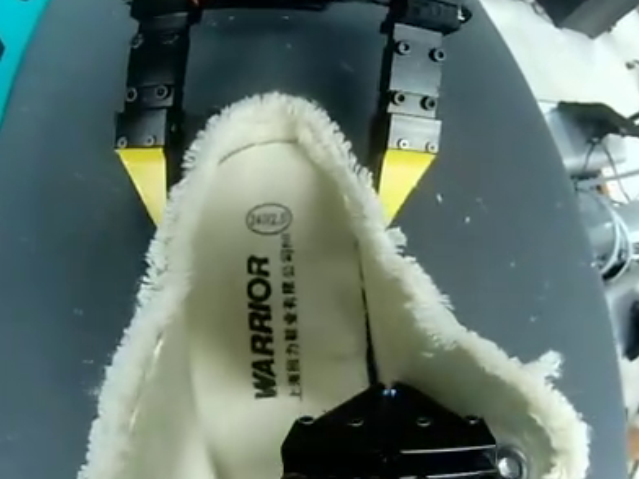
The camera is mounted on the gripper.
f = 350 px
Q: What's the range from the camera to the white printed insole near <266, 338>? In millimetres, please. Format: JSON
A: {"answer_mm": 111}
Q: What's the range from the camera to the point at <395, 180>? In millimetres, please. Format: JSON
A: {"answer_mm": 127}
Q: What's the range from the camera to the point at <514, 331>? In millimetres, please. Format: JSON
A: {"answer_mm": 158}
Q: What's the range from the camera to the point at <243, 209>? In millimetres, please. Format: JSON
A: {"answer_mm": 117}
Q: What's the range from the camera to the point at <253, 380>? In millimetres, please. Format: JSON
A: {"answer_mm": 107}
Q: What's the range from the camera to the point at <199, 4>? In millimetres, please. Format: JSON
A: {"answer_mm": 103}
